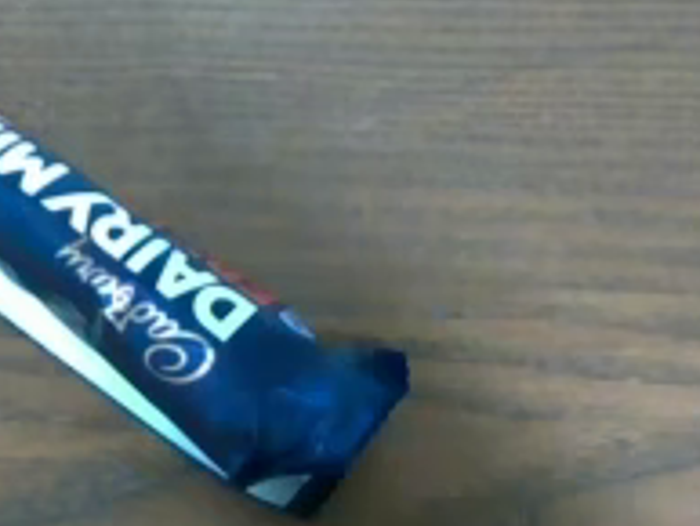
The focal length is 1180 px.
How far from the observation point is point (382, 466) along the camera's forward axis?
0.680ft

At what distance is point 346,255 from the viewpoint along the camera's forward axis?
228mm

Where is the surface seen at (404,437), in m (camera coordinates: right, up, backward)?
(0.009, -0.031, -0.211)

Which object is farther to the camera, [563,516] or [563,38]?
[563,38]

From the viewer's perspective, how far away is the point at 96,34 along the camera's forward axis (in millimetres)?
248

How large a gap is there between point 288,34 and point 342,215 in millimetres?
45

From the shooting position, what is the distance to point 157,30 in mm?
250

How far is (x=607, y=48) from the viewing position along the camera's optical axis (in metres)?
0.26

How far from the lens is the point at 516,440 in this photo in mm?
212

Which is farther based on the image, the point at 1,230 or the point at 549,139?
the point at 549,139

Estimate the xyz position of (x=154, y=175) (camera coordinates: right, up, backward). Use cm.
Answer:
(-3.9, 1.7, -23.3)

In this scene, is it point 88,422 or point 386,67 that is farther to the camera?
point 386,67

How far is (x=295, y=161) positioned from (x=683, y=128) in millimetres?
79

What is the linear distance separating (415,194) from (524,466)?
0.06 metres

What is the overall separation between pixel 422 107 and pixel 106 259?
0.08 meters

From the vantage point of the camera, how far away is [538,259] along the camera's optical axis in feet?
0.76

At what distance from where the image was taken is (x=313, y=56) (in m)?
0.25

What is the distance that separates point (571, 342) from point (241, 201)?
2.69 inches

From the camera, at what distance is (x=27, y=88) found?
24.0cm

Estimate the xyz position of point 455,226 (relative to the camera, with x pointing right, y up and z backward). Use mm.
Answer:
(20, 7, -233)

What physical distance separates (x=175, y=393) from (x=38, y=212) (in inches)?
1.55
